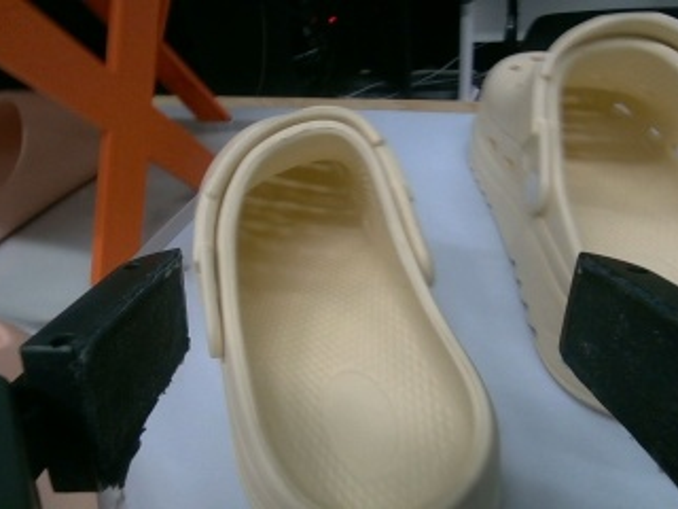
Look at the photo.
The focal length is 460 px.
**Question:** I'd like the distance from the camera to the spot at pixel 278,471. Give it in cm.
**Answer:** That's 12.7 cm.

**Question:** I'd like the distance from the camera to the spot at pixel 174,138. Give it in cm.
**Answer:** That's 30.4 cm.

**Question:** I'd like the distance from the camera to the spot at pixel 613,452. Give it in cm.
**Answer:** That's 17.1 cm.

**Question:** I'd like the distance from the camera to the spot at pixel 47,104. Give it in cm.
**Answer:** That's 35.0 cm.

